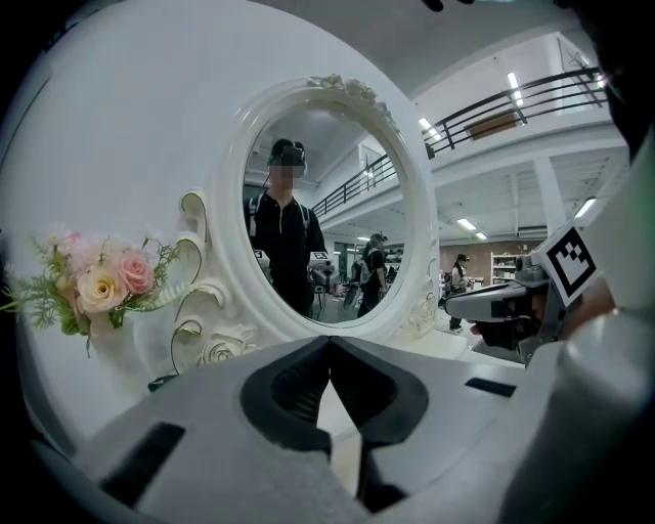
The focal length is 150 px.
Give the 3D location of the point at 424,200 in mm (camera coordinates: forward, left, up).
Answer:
(432, -312, 197)

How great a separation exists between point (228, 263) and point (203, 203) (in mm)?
90

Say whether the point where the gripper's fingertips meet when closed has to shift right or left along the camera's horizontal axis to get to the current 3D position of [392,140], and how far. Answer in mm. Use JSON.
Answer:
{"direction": "right", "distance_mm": 196}

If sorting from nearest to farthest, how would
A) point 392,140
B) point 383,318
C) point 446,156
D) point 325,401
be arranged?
point 325,401 < point 383,318 < point 392,140 < point 446,156

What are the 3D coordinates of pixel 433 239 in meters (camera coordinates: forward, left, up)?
(0.433, -0.337, 0.068)

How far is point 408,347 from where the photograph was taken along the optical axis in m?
0.39

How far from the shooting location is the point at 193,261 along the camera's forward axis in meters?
0.17

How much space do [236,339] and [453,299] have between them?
0.30m

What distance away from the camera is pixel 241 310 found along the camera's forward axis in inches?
7.73

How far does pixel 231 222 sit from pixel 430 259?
0.52m

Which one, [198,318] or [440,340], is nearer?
[198,318]

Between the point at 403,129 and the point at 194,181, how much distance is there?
0.68 metres

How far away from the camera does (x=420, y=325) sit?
41.3 centimetres

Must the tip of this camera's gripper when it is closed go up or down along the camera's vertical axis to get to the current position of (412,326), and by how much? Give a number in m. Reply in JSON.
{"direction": "down", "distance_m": 0.139}

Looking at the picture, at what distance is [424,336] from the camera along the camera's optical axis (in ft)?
1.41

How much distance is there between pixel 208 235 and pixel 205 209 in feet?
0.12

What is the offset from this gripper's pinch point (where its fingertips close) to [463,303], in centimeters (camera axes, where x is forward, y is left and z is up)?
(4.0, -15.8, 0.2)

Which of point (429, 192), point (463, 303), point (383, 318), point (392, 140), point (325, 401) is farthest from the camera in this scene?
point (429, 192)

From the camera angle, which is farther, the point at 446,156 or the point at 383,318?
the point at 446,156

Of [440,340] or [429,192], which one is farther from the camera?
[429,192]

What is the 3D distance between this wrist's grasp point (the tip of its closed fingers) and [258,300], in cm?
14.0

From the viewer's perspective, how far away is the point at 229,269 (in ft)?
0.61

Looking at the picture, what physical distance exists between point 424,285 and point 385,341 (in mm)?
210

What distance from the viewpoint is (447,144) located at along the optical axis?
2010mm

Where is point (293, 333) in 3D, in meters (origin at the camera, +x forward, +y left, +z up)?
(0.225, 0.053, -0.112)

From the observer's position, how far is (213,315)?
185mm

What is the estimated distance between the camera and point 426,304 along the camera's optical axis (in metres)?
0.42
